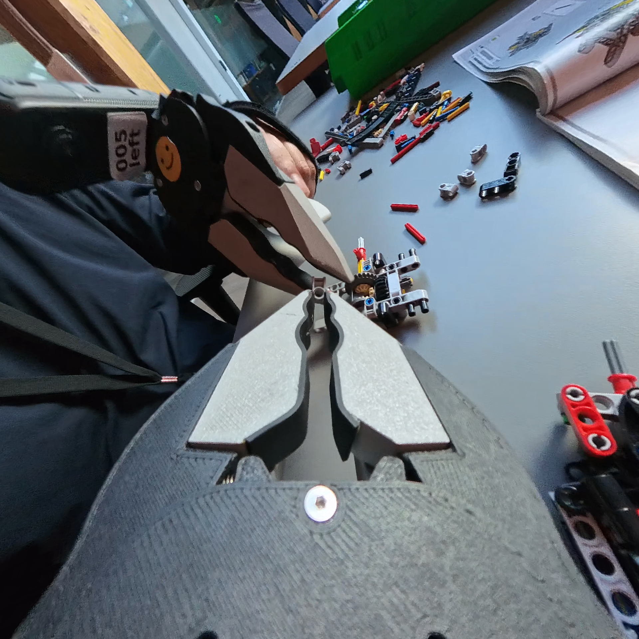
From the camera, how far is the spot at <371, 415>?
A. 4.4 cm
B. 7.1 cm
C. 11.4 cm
B
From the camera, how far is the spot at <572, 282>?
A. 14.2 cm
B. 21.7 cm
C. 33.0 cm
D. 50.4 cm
A
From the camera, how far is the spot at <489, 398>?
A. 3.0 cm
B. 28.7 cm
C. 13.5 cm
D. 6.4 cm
C
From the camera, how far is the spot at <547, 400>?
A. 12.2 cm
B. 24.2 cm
A
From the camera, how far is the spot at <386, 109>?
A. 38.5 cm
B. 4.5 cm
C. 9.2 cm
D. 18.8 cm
A
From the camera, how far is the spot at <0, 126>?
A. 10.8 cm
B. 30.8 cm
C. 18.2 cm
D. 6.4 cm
A
